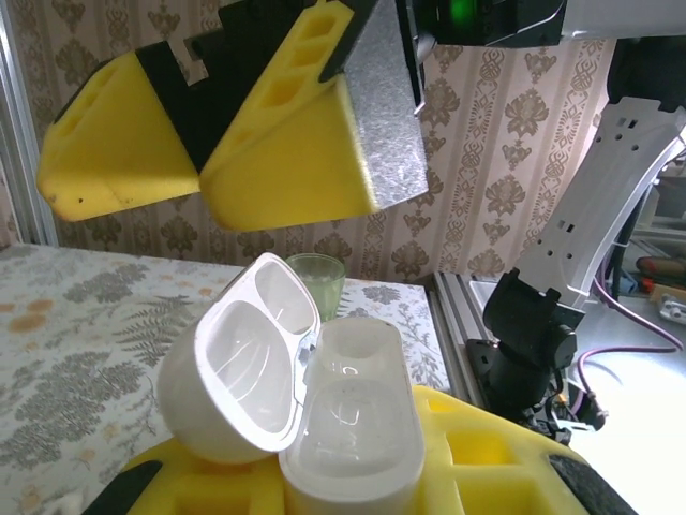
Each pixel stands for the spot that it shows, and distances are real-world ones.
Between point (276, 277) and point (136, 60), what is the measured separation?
116mm

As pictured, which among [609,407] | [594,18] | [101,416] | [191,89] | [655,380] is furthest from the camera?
[655,380]

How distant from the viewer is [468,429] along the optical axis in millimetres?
69

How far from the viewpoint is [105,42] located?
0.631 meters

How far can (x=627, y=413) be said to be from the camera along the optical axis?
1.607 ft

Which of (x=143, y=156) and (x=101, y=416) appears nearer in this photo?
(x=143, y=156)

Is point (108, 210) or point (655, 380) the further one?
point (655, 380)

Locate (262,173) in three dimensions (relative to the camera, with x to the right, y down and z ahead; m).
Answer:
(-0.018, -0.018, 0.090)

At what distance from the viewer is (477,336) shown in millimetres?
598

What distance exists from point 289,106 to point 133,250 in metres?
0.790

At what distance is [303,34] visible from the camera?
0.342ft

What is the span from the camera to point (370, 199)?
0.327ft

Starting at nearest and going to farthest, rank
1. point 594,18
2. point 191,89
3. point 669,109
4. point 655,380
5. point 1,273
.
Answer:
point 191,89 < point 594,18 < point 669,109 < point 655,380 < point 1,273

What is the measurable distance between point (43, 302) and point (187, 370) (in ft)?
2.136

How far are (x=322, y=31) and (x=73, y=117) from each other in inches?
3.80

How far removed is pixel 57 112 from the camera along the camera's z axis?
2.220ft

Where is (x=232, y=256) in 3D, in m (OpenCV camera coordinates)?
(-0.212, -0.002, 0.773)

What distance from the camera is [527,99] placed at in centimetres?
64.3

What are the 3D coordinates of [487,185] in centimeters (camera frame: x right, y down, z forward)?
(23.6, -12.3, 69.9)

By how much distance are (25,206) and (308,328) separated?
0.842 m

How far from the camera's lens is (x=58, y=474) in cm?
35.0

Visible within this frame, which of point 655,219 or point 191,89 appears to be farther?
point 655,219

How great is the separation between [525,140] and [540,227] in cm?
15.7
